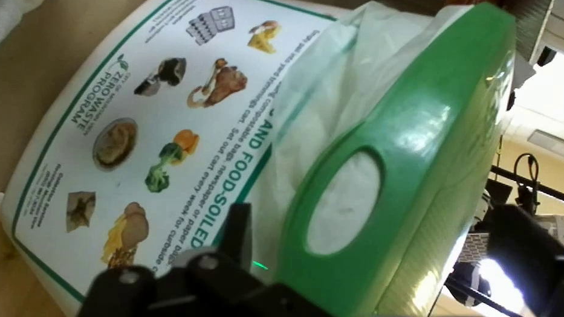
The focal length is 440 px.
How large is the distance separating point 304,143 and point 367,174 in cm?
3.5

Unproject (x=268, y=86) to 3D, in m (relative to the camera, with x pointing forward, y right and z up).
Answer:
(0.221, -0.007, 0.036)

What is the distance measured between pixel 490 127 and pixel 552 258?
0.118 meters

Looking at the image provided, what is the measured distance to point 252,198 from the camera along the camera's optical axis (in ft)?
0.649

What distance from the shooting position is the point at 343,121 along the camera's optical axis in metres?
0.183

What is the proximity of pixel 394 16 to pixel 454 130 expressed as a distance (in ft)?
0.299

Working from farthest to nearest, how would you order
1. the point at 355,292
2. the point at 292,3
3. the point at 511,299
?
1. the point at 511,299
2. the point at 292,3
3. the point at 355,292

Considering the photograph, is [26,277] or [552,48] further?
[552,48]

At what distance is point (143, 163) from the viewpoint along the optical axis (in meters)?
0.220

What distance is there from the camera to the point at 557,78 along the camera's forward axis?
2.864 meters

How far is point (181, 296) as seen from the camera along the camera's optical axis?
0.111 metres

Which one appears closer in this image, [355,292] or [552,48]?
[355,292]

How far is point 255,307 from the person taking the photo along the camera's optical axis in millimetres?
89

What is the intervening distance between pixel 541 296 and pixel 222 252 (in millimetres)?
93

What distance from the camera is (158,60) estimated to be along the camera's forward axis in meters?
0.245

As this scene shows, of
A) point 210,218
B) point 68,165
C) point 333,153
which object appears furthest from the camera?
point 68,165

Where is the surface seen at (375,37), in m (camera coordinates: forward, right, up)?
(0.219, 0.046, 0.059)

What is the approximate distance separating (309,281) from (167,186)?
8.8cm

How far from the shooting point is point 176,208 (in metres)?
0.207

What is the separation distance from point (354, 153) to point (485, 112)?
0.079 meters

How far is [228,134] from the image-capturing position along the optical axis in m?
0.213

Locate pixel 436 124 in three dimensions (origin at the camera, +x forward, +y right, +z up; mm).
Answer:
(174, 60, 13)

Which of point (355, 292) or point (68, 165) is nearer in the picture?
point (355, 292)
